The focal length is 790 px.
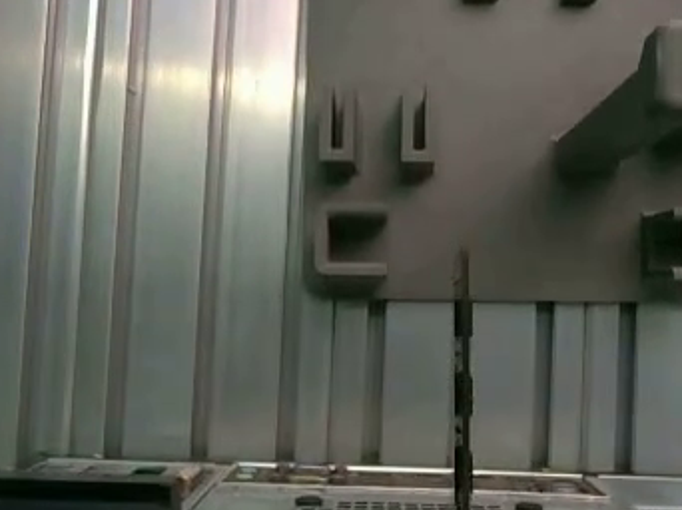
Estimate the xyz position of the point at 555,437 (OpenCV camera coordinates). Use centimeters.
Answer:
(10.0, 8.5, 36.0)

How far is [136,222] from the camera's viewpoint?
1.237ft

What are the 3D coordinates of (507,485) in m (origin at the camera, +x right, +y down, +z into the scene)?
(0.072, 0.100, 0.336)

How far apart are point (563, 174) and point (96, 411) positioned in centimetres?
24.2

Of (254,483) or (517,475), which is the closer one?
(254,483)

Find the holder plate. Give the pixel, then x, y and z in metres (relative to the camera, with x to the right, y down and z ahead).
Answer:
[525, 80], at (0.087, -0.082, 0.367)

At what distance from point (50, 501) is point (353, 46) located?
23.6 centimetres

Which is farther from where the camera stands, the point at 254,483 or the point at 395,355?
the point at 395,355

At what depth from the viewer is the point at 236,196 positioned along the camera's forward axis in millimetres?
375

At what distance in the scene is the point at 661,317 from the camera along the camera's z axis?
362 mm

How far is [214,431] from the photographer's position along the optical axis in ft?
1.205

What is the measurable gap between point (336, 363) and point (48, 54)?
0.653 feet

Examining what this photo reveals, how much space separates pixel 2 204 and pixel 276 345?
0.468ft

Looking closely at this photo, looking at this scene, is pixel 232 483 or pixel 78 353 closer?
pixel 232 483

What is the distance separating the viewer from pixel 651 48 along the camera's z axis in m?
0.236

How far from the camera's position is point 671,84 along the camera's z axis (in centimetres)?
22.6

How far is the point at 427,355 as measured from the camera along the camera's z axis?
365mm

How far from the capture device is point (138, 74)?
0.383 m
